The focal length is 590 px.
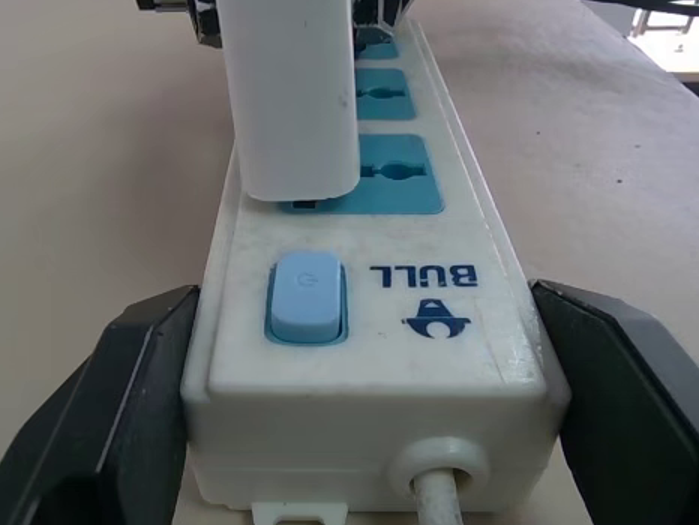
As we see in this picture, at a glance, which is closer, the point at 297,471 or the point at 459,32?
the point at 297,471

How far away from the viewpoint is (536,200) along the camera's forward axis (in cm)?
18.0

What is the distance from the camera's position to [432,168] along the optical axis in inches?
5.17

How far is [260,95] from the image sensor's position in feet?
0.330

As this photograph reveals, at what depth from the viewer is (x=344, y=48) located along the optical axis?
0.323ft

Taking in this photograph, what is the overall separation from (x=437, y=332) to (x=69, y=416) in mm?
54

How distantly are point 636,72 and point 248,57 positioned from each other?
21.7cm

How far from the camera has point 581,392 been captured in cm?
8.6

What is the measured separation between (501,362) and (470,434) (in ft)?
0.038

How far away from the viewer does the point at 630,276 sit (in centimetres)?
15.5

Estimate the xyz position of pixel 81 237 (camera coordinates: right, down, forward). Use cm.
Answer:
(-7.3, -0.7, 15.5)

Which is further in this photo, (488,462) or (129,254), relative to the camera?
(129,254)

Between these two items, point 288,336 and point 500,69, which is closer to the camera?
point 288,336

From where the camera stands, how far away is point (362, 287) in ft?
0.332

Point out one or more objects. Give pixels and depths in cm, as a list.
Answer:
- blue switch (302, 300): 9.3 cm
- blue socket (404, 183): 12.5 cm
- white charger (284, 48): 9.6 cm

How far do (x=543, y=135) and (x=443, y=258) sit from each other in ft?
0.408

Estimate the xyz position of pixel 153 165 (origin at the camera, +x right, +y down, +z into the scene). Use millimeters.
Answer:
(-63, -31, 185)

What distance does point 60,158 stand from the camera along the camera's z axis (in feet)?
0.612
